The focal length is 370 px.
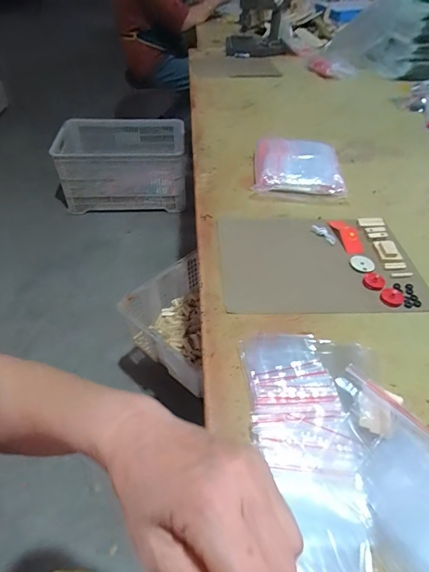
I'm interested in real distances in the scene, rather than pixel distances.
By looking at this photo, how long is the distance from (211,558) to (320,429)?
21.7 cm

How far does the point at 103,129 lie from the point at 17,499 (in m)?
1.97

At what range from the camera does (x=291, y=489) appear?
0.32 m

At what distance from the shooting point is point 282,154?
28.98 inches

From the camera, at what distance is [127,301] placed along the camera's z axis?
40.93 inches

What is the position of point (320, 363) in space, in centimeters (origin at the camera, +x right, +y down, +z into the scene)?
(11.9, 8.8, 41.8)

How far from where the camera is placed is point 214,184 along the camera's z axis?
28.45 inches

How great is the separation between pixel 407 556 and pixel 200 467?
226mm

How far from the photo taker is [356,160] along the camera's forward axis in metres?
0.81

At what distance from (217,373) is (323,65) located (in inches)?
51.38

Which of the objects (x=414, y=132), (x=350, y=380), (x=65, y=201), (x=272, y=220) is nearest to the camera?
(x=350, y=380)

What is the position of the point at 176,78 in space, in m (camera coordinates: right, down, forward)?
(-0.241, -1.328, 2.375)

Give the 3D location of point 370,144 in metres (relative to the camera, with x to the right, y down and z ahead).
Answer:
(0.358, -0.323, 0.850)

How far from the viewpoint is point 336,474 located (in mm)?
330

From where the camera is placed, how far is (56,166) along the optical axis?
1.88 metres

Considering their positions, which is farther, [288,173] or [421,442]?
[288,173]

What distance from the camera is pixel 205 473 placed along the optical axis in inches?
7.34

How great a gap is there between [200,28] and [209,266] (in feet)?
7.65

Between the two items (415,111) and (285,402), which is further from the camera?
(415,111)

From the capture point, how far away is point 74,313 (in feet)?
5.62

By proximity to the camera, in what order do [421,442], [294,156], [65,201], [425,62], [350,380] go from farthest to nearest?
[65,201] → [425,62] → [294,156] → [350,380] → [421,442]

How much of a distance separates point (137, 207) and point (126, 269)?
38.8 cm

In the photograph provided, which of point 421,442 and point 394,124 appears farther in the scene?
point 394,124
